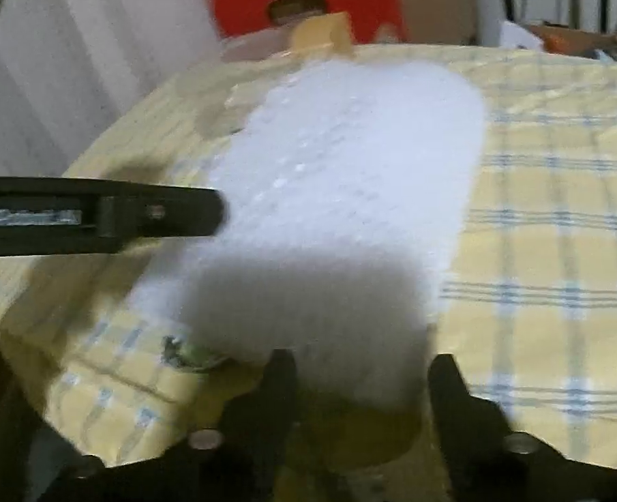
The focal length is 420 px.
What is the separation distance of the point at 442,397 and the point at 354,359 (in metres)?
0.06

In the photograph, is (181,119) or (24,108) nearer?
(181,119)

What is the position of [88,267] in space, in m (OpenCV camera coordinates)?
(-0.150, 0.011, 0.258)

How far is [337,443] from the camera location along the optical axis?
0.456 feet

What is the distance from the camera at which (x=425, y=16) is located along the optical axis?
0.64 m

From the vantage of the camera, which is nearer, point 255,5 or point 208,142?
point 208,142

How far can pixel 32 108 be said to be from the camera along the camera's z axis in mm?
483

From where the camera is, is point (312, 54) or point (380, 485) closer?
point (380, 485)

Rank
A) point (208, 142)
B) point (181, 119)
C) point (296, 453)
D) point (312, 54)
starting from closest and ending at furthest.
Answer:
point (296, 453)
point (312, 54)
point (208, 142)
point (181, 119)

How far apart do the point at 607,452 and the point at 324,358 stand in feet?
0.36

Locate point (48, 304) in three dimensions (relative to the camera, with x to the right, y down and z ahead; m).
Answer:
(-0.177, 0.035, 0.242)

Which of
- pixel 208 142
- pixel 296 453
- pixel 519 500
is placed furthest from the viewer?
pixel 208 142

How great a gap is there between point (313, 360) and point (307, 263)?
3.7 cm

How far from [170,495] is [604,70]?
367 millimetres

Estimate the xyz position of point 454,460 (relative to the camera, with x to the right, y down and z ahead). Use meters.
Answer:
(0.027, 0.041, 0.070)

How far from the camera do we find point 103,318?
219 millimetres

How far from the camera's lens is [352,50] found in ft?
0.98

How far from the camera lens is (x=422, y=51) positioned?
33.9cm

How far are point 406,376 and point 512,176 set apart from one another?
0.13 metres

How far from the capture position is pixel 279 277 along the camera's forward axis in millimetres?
162

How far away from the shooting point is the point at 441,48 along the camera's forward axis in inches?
13.18

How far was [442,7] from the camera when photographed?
614mm

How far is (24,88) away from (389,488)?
0.63m
